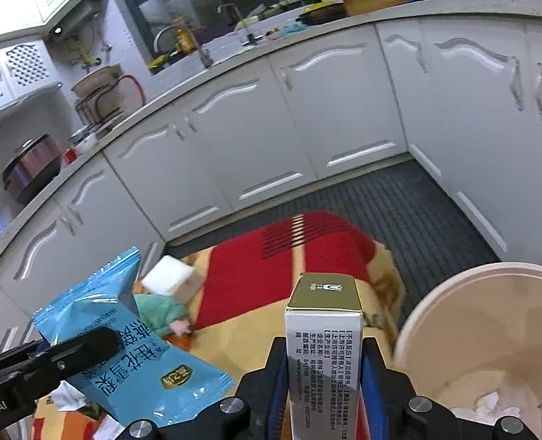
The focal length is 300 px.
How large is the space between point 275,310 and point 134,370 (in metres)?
0.172

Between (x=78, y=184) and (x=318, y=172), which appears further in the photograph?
(x=318, y=172)

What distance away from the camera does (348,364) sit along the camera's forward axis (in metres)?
0.095

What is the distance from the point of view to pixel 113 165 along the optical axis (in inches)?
56.29

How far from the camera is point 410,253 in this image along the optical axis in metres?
0.950

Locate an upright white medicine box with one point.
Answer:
(322, 365)

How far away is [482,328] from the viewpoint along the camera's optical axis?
1.058ft

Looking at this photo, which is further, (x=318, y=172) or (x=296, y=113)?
(x=318, y=172)

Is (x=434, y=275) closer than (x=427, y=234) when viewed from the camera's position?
Yes

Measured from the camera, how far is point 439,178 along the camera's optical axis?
3.395 feet

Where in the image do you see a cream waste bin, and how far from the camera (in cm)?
[514, 310], 29.1 cm

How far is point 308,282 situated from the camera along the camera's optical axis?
128mm

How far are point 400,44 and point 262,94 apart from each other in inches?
24.14

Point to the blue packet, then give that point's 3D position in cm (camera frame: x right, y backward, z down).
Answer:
(128, 340), at (-8.3, -14.9, 6.3)

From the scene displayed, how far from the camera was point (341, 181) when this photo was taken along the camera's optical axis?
1.495m

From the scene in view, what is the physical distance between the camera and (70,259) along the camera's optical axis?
3.276 ft

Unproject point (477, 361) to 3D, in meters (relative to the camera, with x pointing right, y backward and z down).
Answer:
(0.323, -0.362, 0.217)

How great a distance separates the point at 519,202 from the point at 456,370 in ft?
1.377

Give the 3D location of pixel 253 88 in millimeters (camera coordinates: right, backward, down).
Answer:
(-91, -1247, -576)

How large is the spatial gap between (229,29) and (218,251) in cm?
175.3
